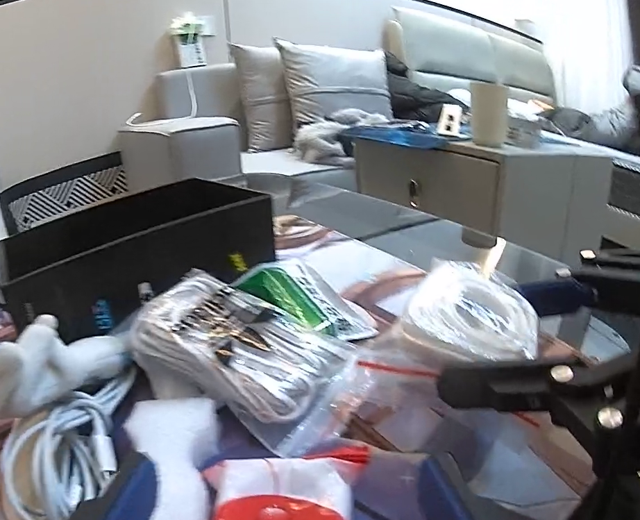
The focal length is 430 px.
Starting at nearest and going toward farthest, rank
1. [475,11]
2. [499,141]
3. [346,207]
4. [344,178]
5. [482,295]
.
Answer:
[482,295] → [346,207] → [499,141] → [344,178] → [475,11]

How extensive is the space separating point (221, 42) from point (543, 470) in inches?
75.23

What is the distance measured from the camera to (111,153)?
1.545 m

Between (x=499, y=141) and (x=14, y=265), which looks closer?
(x=14, y=265)

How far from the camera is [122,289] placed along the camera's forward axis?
0.739 ft

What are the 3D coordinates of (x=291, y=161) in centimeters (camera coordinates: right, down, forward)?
(-8.8, -32.0, 134.9)

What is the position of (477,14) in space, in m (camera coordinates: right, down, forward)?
(1.117, -1.793, 2.521)

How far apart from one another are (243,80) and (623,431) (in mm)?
1697

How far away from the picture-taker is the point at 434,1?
88.84 inches

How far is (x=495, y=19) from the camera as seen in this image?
103.38 inches

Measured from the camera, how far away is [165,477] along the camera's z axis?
13.3 centimetres

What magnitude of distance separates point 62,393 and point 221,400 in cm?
7.4

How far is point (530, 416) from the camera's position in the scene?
7.29 inches

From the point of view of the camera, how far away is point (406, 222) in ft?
1.527

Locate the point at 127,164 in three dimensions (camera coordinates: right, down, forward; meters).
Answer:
(-0.723, -0.393, 1.499)

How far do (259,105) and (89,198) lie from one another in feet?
2.513

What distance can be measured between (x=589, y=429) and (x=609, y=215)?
1766 millimetres

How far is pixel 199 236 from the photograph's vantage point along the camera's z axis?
25.0 cm

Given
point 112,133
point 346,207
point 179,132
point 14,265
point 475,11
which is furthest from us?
point 475,11

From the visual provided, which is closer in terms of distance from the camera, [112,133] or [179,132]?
[179,132]

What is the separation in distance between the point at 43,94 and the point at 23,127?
0.148m

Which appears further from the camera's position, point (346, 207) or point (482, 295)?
point (346, 207)

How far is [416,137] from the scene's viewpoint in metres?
0.872
